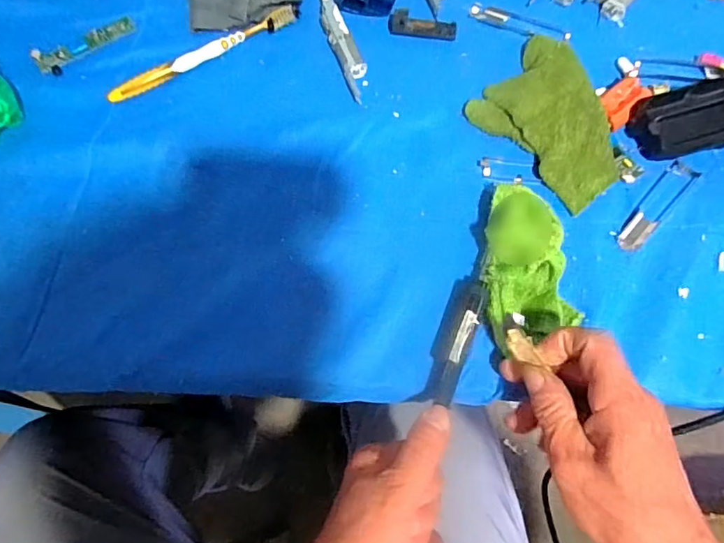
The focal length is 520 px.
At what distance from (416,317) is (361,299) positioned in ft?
0.138

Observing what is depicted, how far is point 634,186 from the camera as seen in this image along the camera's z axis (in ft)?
1.332

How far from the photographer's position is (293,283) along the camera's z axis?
15.20 inches

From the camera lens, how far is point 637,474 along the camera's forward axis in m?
0.266

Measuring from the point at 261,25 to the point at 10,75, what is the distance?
22.8cm

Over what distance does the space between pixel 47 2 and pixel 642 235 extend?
1.877ft

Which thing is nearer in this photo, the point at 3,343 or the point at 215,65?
the point at 3,343

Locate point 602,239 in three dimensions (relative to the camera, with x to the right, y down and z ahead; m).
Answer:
(0.181, -0.025, 0.392)

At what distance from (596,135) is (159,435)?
0.535m

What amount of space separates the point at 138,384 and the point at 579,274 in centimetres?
32.6

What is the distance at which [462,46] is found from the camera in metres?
0.458

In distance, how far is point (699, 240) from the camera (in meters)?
0.387

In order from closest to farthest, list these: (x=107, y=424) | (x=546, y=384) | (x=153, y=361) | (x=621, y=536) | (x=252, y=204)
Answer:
1. (x=621, y=536)
2. (x=546, y=384)
3. (x=153, y=361)
4. (x=252, y=204)
5. (x=107, y=424)

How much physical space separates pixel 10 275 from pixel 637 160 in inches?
19.64

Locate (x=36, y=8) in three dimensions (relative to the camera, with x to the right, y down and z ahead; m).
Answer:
(-0.312, -0.253, 0.479)

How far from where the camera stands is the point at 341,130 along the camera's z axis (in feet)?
1.406

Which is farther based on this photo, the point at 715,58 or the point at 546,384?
the point at 715,58

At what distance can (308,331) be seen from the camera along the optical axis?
0.375 meters

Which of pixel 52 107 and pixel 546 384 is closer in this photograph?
pixel 546 384

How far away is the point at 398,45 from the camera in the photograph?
46.0cm

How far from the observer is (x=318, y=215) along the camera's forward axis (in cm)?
40.5

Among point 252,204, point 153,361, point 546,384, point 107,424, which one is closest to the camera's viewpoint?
point 546,384

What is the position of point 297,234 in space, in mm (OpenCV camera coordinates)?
(-51, -30, 401)
